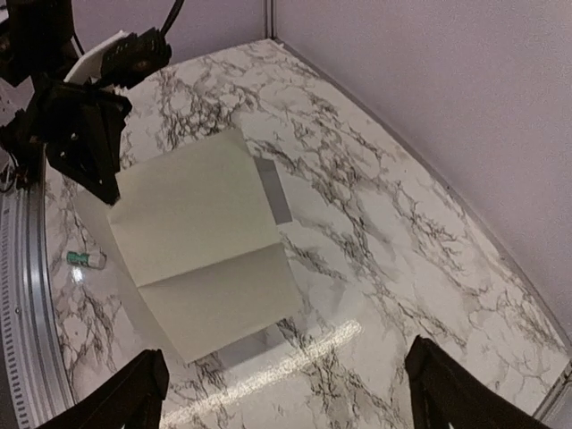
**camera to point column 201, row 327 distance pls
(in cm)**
24.9 cm.

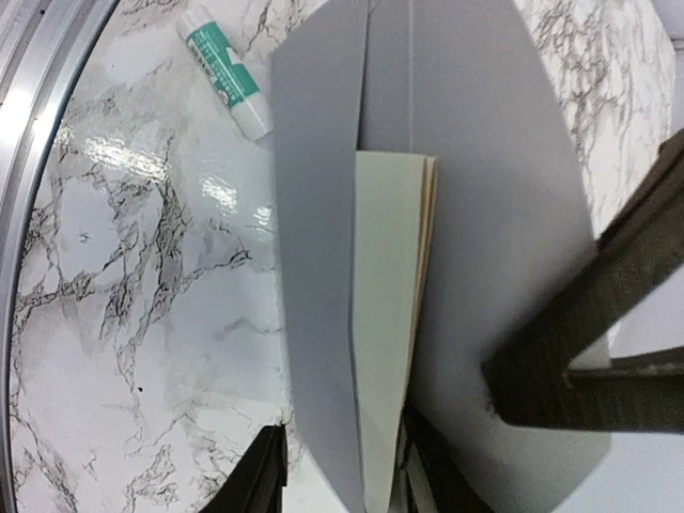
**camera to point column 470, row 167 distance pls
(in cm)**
7.1 cm.

